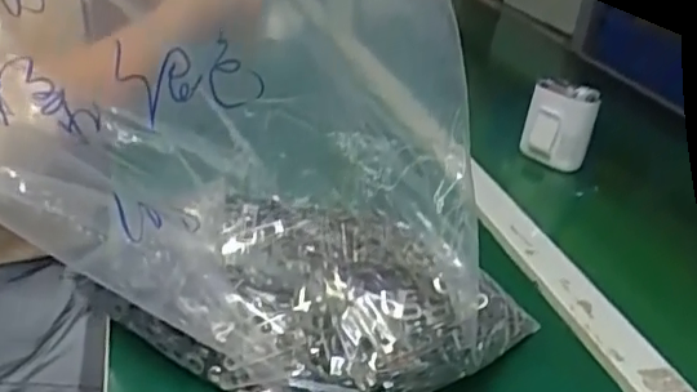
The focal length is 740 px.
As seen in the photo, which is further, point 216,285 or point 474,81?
point 474,81

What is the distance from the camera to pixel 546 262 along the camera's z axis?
0.58 m

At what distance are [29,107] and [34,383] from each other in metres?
0.42

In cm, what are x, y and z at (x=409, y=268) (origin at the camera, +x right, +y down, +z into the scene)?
(3.6, 4.3, 43.4)

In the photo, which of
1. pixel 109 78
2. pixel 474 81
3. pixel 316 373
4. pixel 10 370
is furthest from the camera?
pixel 474 81

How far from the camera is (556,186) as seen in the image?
78.6cm

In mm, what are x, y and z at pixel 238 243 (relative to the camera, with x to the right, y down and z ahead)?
(-65, 28, 437)

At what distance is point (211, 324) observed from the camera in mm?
393

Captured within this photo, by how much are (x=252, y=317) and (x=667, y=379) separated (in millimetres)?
263

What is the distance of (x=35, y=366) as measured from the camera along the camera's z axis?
693mm

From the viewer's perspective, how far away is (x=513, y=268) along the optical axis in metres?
0.54

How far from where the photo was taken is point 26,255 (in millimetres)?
713

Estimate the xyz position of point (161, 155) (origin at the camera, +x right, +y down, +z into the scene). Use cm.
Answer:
(-10.8, -2.3, 42.9)

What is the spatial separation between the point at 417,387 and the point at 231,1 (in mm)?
539

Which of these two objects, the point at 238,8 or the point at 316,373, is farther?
the point at 238,8

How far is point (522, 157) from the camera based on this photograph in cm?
78.3

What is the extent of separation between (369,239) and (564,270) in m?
0.19

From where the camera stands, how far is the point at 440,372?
0.39 m

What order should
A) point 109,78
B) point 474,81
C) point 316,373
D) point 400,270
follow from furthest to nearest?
point 474,81 → point 109,78 → point 400,270 → point 316,373

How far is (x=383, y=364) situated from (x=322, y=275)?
6.2cm

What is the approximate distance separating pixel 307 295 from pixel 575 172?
0.46 meters

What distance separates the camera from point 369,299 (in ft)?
1.32

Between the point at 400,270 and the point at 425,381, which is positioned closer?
the point at 425,381
